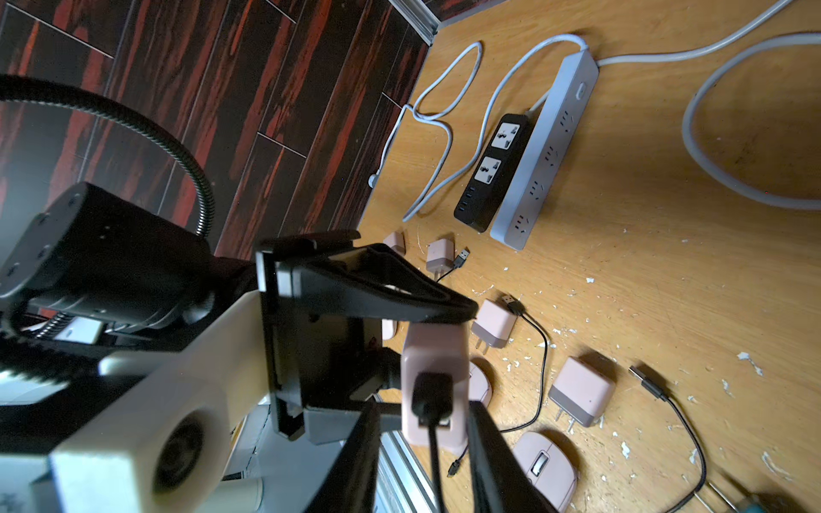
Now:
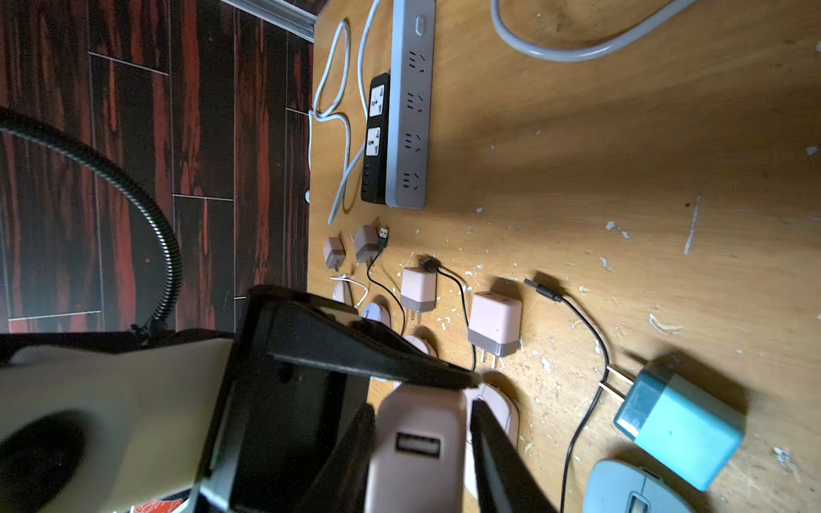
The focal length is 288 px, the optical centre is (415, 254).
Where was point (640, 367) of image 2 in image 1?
[740, 495]
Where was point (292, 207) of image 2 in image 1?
[354, 183]
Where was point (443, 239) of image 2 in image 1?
[535, 288]
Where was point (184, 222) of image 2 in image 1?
[257, 161]
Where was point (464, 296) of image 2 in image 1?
[547, 351]
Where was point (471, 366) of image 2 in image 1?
[531, 416]
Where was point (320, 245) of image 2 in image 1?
[380, 234]
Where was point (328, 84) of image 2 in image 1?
[437, 89]
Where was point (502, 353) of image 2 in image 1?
[585, 423]
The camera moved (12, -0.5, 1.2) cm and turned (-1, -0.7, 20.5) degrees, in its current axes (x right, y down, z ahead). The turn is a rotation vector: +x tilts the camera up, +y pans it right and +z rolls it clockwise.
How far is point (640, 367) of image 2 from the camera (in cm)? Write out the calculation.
Same point in image 1: (740, 495)
Lens distortion: small, but non-square pixels can throw off triangulation
Estimated depth ≈ 18.6 cm
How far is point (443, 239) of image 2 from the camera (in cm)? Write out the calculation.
Same point in image 1: (535, 288)
Lens distortion: small
Corrected for the turn = (535, 288) rotated by (1, 0.7, -20.5) degrees = (542, 238)
Parallax in x = 542 - 443 = 99 px
Pixels from centre = 542 - 415 = 127 px
Depth = (focal length × move right - pixels from centre × move ahead) / parallax = (288 × 12 - 127 × 1.2) / 99 = (3456 - 152.4) / 99 = 3303.6 / 99 = 33.4 cm
